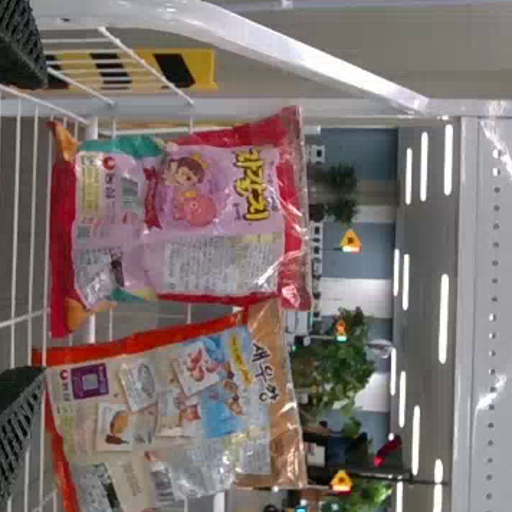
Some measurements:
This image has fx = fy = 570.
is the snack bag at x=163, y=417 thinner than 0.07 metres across No.
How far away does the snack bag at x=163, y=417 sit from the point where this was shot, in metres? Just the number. 0.464
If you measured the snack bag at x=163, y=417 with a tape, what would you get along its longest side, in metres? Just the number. 0.209
